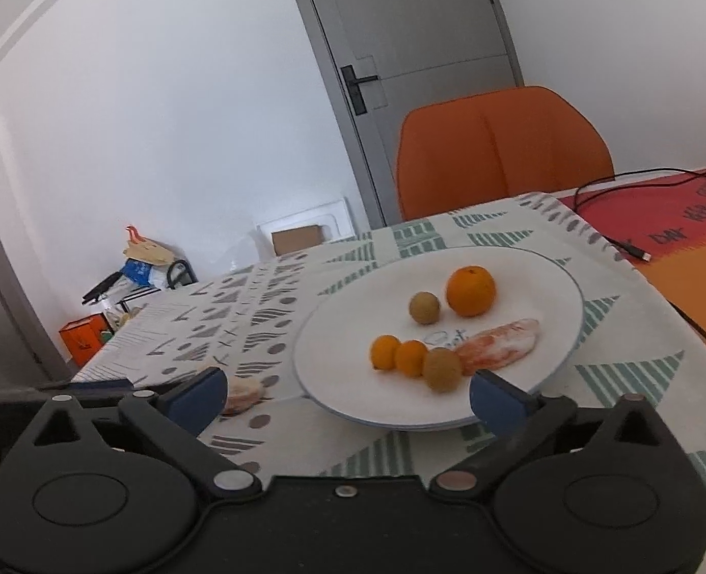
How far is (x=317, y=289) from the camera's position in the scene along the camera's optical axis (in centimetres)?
44.2

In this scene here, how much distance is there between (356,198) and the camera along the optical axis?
5.771ft

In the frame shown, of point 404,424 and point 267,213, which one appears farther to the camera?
point 267,213

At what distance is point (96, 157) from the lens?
169.2cm

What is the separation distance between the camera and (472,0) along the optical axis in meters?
1.291

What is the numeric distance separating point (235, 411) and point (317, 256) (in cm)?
30.0

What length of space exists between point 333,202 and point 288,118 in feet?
1.494

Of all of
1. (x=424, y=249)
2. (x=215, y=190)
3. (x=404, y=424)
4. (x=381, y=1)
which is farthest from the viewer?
(x=215, y=190)

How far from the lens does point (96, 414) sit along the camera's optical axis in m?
0.073

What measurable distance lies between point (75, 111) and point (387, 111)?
5.750ft

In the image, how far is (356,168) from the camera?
66.58 inches

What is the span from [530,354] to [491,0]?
5.825 ft

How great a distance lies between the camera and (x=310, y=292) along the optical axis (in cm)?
44.0

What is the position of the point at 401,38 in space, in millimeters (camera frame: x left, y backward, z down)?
(-217, -1408, -1089)

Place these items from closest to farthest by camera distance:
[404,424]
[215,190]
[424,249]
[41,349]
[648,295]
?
1. [404,424]
2. [648,295]
3. [424,249]
4. [215,190]
5. [41,349]

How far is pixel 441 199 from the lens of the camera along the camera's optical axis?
2.390 ft

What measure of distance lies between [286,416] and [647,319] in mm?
276

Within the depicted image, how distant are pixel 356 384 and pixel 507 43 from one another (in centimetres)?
174.9

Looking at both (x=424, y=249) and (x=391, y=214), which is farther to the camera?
(x=391, y=214)

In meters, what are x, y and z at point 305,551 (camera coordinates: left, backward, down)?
(0.006, -0.042, 0.036)

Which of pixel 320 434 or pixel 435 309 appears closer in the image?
pixel 320 434

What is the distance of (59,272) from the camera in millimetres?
2037

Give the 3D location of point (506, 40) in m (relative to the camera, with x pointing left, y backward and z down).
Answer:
(-0.702, -1.352, -1.112)
